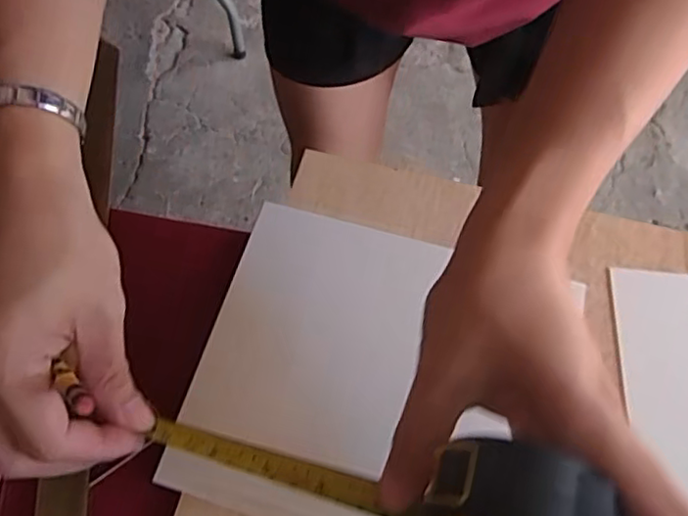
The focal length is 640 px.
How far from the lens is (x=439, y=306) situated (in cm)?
26.8

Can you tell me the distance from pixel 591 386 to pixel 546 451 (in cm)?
2.9

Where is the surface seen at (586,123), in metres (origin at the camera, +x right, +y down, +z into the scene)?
(0.098, -0.055, 0.266)

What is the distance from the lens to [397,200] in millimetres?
402

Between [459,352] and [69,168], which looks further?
[69,168]

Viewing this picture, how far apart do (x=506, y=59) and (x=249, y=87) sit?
992 mm

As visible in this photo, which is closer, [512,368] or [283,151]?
[512,368]

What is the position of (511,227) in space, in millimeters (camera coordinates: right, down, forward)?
(66, -12, 258)

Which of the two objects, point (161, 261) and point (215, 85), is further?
point (215, 85)

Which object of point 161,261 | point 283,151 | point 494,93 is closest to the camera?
point 161,261

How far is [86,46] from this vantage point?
1.010 ft

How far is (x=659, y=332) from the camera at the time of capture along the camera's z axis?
46.0 cm

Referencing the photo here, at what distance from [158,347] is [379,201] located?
16.2cm

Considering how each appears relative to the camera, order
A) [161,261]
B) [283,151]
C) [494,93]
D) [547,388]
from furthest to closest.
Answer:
[283,151], [494,93], [161,261], [547,388]

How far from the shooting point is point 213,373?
1.139 feet

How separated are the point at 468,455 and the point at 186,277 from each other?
0.644 feet

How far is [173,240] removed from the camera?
1.183 feet

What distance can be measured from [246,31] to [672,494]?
149.1cm

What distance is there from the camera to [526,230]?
0.844 ft

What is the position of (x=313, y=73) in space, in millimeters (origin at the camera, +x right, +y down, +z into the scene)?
(-28, -170, 583)

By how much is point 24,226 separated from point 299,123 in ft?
1.364

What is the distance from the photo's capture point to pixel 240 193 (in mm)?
1298

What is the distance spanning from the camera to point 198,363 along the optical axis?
34.5cm
